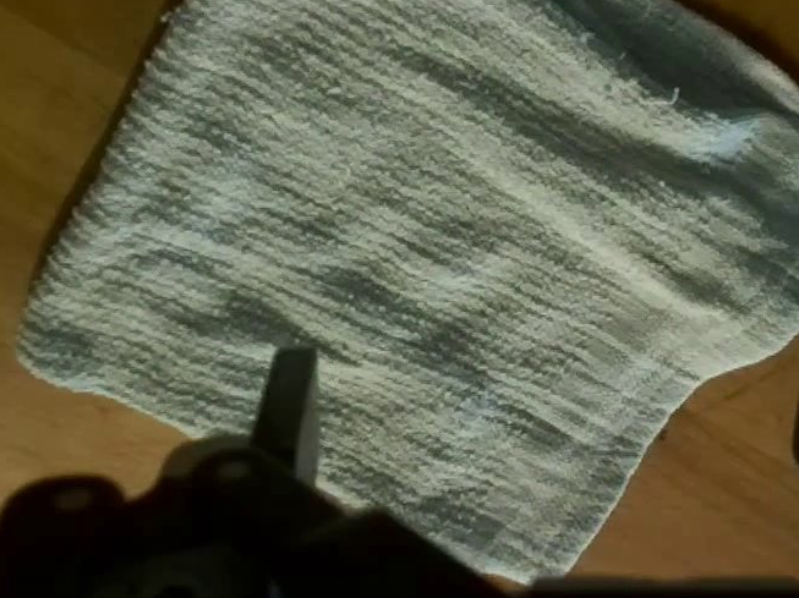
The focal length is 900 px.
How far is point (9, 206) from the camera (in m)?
0.27
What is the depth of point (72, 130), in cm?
26.5
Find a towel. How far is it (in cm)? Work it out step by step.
Location: (466, 176)
Opposite edges: (153, 51), (708, 378)
Size in pixels = sqrt((708 - 153)**2 + (378 - 51)**2) = 644 px
Real size ~ 21.2 cm
Distance from the camera = focal length * real size / size in pixels = 900 * 21.2 / 644 = 29.6 cm
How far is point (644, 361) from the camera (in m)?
0.31
